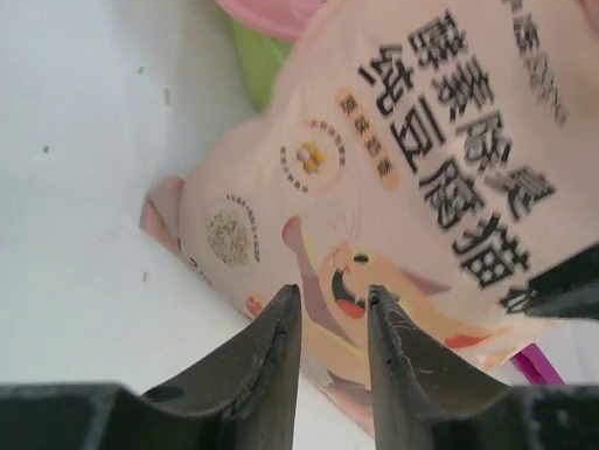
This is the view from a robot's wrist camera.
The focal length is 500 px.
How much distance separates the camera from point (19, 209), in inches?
That's 12.6 in.
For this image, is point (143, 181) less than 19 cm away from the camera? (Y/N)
N.
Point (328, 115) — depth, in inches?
It's 10.2 in away.
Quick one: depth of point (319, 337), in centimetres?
Point (319, 337) sits about 31.2 cm away.
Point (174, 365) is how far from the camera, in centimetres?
It's about 33.0 cm away.
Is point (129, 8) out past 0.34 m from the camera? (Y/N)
Y.
